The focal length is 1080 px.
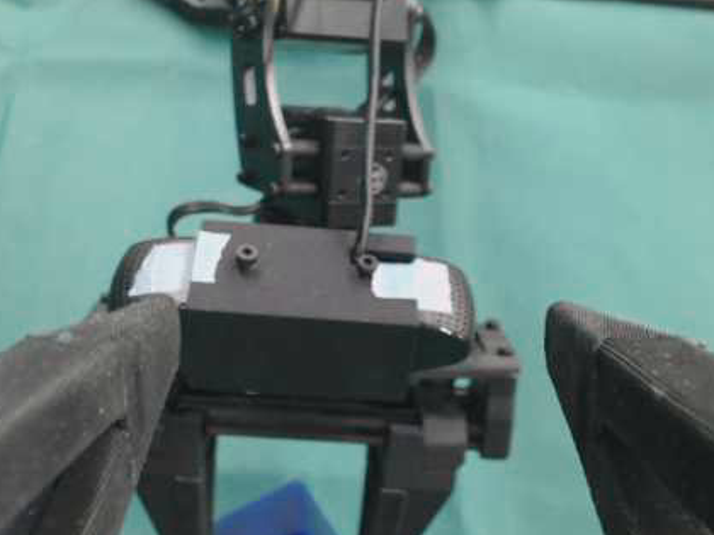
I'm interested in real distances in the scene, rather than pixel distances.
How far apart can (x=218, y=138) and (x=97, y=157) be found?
0.214 ft

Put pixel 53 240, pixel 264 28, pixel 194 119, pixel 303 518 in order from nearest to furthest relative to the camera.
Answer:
pixel 264 28 < pixel 303 518 < pixel 53 240 < pixel 194 119

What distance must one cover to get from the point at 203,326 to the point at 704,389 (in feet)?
0.498

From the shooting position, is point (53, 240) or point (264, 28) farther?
point (53, 240)

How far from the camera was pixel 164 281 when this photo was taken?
0.252m

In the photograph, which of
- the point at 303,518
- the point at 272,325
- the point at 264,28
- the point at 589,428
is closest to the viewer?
the point at 589,428

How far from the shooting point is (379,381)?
0.264m

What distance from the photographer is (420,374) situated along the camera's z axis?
26.8 centimetres

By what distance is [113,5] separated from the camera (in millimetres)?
647

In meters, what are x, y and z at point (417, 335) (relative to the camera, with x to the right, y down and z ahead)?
(0.014, 0.016, 0.254)

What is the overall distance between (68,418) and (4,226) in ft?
1.466

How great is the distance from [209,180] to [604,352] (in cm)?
44.9

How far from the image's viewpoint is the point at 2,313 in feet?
1.656

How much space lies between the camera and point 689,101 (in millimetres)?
645

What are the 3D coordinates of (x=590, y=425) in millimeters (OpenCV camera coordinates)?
(32, 21, 147)

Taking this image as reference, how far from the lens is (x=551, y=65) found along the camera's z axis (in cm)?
65.2

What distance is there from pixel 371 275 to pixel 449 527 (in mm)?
229

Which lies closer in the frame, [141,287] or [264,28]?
[141,287]

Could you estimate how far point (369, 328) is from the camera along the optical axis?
0.825ft

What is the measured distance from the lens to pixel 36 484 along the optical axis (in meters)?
0.108

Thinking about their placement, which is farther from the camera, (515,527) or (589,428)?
(515,527)

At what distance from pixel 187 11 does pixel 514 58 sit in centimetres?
19.6

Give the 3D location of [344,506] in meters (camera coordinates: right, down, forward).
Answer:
(-0.005, 0.102, 0.459)
